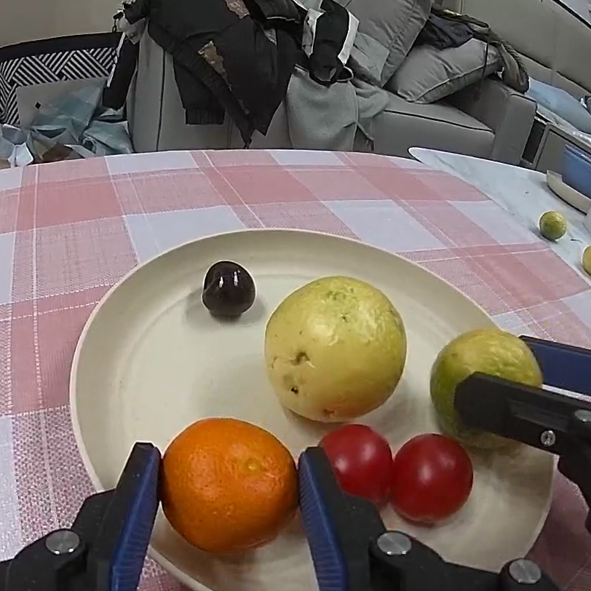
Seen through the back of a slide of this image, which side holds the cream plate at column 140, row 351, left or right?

Right

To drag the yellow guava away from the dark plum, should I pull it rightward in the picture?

Yes

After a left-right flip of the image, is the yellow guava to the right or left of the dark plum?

Left

